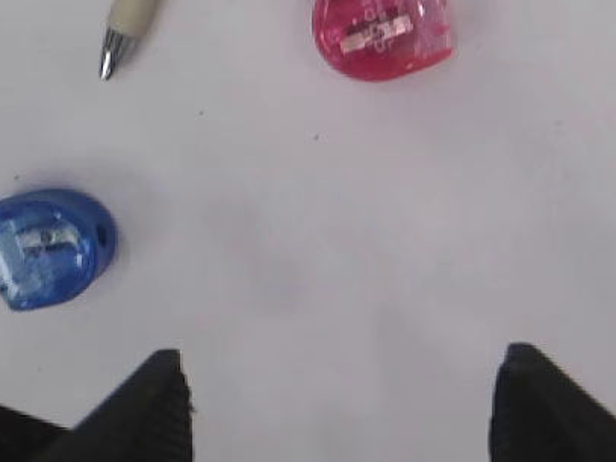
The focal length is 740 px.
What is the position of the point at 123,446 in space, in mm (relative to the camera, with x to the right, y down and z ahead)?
(-22, 25, 90)

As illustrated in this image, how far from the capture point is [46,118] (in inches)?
9.91

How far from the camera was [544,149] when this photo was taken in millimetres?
239

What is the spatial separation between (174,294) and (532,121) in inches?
5.34

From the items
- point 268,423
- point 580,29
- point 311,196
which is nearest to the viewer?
point 580,29

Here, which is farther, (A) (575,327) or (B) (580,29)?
(A) (575,327)

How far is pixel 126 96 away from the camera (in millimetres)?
247

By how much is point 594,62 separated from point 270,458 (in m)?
0.180

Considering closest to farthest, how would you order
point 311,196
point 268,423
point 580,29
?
point 580,29
point 311,196
point 268,423

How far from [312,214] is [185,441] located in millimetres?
144

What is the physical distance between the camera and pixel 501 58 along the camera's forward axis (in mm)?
232

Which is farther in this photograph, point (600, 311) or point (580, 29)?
point (600, 311)

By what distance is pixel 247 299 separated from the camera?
0.866ft

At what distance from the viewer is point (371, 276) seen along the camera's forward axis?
10.11 inches

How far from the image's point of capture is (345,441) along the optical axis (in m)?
0.277

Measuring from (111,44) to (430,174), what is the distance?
110mm

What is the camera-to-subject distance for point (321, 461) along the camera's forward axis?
11.03 inches

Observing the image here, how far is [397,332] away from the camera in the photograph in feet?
0.859

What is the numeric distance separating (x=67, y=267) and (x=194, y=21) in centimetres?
8.9

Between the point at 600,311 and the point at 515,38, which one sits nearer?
the point at 515,38

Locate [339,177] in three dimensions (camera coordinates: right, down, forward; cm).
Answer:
(1.1, -1.8, 24.8)

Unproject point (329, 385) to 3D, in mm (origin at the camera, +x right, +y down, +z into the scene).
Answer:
(8, 56, 271)

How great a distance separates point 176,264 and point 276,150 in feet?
0.178
